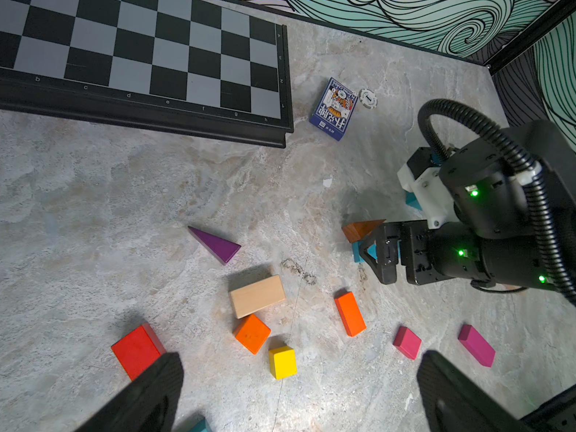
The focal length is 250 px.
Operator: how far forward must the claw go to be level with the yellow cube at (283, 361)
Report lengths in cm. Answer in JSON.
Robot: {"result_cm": 11.7}
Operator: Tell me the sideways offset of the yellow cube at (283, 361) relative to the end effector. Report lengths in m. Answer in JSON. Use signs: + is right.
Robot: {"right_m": -0.016}
